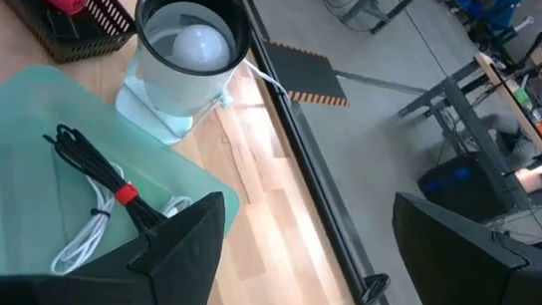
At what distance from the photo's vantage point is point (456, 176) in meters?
2.362

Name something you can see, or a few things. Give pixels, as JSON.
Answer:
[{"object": "red tie", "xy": [127, 193]}, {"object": "white coiled cable", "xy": [82, 237]}]

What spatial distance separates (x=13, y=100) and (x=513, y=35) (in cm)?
557.7

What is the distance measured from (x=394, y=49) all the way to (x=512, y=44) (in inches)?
80.46

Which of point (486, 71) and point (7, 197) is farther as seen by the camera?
point (486, 71)

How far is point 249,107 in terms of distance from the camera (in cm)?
58.5

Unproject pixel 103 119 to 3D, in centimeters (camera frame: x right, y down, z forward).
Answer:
(-18.9, -3.8, 37.4)

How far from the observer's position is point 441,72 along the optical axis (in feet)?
13.924

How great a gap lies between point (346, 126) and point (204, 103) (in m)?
2.051

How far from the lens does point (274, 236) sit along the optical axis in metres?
0.479

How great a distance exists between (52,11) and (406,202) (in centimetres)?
50.0

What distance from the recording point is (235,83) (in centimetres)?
59.4

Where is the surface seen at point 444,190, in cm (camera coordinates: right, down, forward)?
(132.8, 29.2, 242.0)

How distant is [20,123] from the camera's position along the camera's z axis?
357 millimetres

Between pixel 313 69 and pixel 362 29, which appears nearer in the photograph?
pixel 313 69

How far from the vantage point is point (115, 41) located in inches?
17.09

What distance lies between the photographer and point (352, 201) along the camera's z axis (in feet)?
6.425
